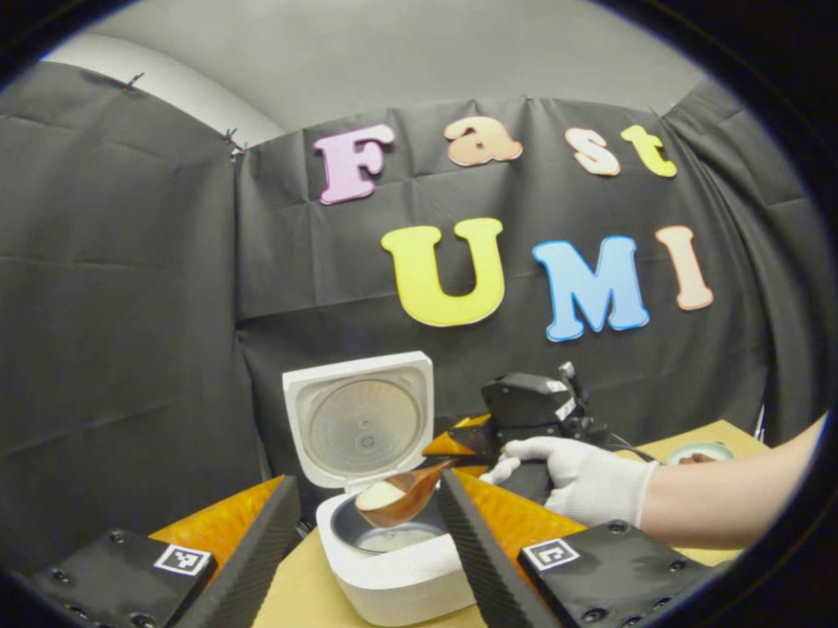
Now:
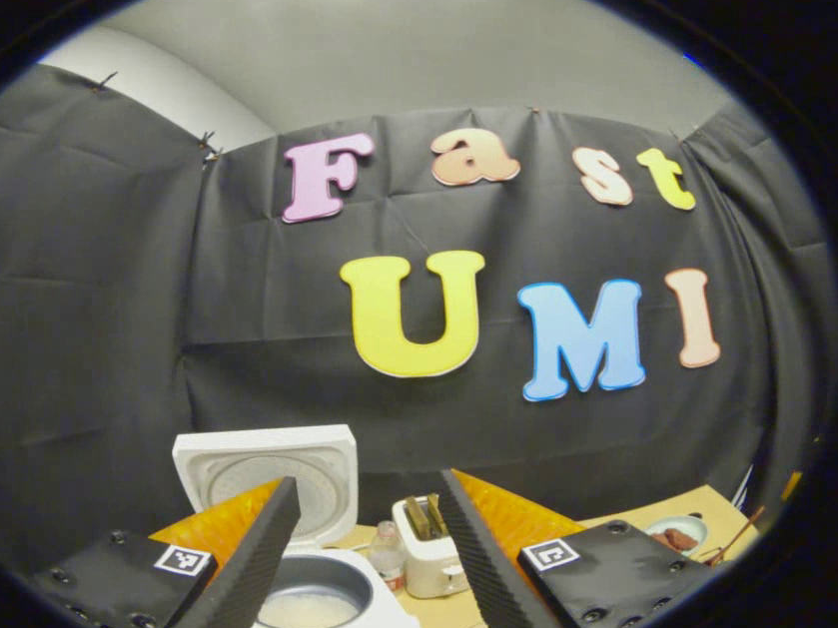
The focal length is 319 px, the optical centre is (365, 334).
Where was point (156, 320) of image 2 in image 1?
[212, 298]
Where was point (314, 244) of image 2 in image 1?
[352, 221]
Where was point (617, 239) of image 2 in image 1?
[611, 203]
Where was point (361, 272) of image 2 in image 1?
[399, 240]
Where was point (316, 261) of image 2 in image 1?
[356, 235]
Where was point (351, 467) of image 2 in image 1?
[428, 386]
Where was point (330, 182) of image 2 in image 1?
[360, 167]
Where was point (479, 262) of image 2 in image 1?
[498, 226]
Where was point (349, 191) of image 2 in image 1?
[378, 174]
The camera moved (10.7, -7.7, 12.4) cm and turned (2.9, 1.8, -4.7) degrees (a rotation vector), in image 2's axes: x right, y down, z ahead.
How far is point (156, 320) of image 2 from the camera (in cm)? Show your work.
In image 1: (212, 298)
Lens distortion: too large to triangulate
Estimated depth: about 79.2 cm
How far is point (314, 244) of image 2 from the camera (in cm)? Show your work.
In image 1: (352, 221)
Lens distortion: too large to triangulate
Estimated depth: about 86.2 cm
